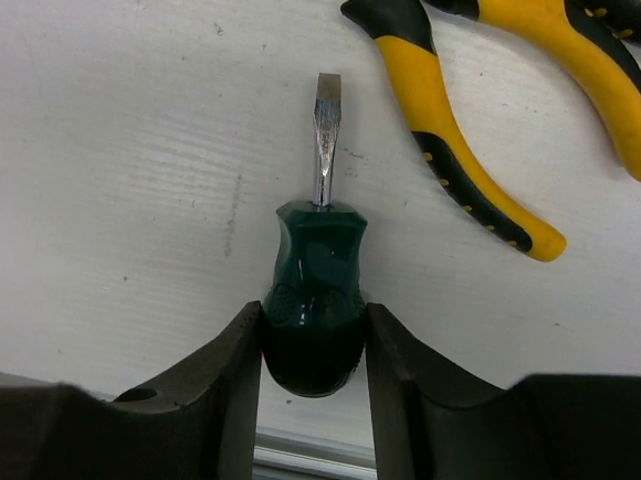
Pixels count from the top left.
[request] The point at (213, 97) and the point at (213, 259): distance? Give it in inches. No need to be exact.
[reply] 2 inches
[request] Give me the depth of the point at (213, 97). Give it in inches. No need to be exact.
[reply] 5 inches
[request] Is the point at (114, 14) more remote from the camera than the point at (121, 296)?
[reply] no
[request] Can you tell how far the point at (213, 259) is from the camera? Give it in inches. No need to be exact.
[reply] 6 inches
